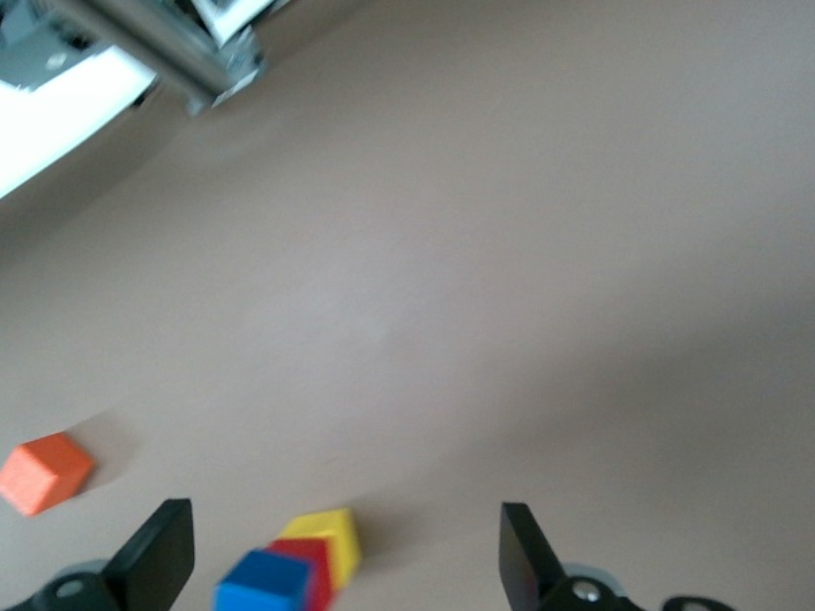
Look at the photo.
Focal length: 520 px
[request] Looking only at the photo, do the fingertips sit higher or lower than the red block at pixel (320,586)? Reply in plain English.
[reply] In the photo, the fingertips appear higher than the red block at pixel (320,586).
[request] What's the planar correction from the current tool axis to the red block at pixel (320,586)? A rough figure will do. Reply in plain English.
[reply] Roughly 3 cm left and 15 cm down.
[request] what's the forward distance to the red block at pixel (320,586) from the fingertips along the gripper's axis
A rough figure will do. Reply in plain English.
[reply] Roughly 19 cm.
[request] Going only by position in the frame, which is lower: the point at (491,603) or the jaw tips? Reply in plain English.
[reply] In the frame, the point at (491,603) appears lower than the jaw tips.
